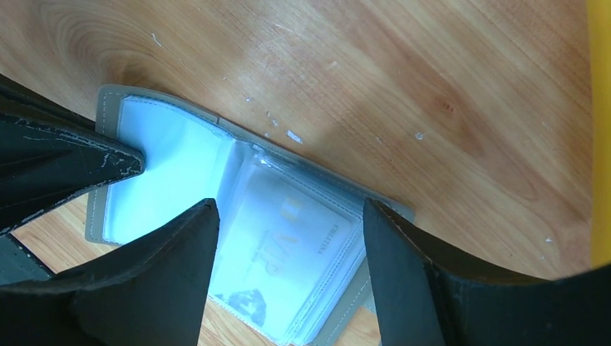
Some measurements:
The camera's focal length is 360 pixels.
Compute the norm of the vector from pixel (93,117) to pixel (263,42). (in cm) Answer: 10.7 centimeters
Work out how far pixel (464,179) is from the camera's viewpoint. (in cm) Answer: 15.1 centimeters
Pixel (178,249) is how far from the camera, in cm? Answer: 9.5 centimeters
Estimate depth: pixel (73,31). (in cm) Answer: 17.1 centimeters
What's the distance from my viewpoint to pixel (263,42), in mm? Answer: 150 millimeters
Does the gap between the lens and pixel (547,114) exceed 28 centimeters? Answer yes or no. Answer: No
